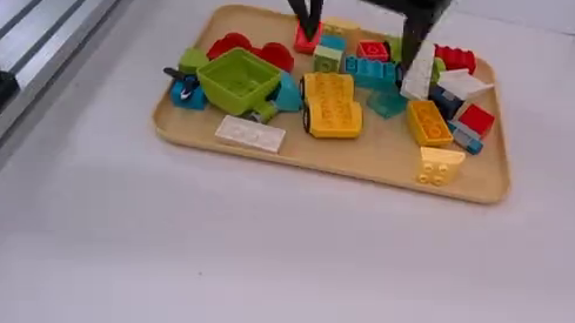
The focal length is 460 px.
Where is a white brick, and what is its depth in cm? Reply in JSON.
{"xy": [251, 134], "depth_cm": 46.6}
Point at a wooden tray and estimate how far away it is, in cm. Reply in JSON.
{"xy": [334, 167], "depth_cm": 46.4}
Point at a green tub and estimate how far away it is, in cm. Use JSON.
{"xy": [235, 81], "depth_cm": 49.6}
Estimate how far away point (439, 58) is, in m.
0.584
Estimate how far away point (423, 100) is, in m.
0.535
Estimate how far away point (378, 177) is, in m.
0.468
